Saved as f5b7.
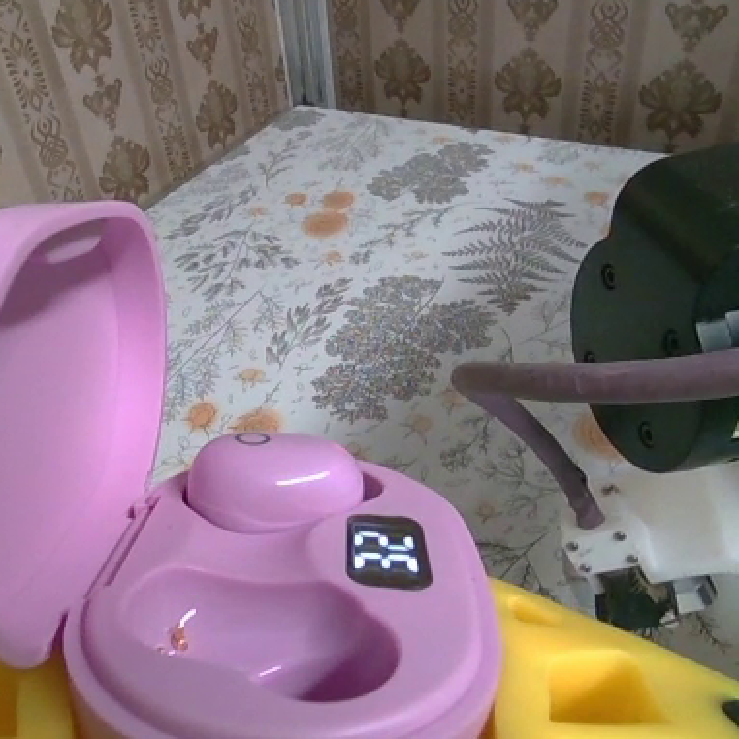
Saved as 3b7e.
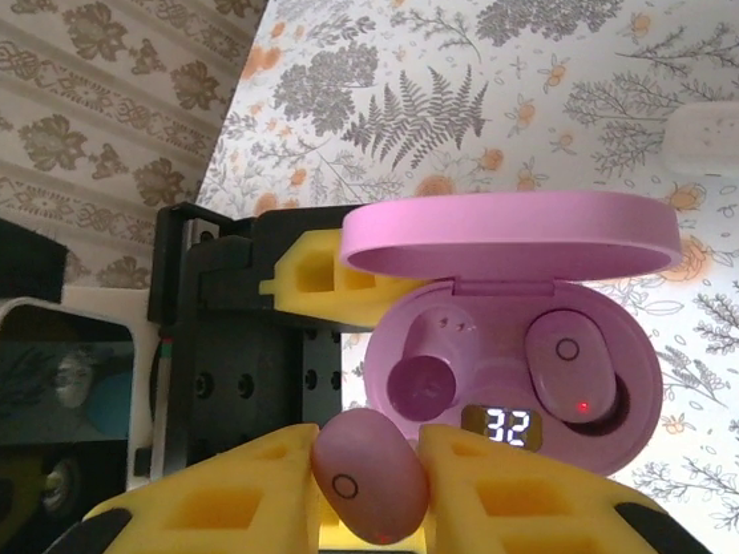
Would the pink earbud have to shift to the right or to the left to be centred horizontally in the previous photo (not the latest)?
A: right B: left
A: right
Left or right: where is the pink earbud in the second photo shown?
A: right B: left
A: right
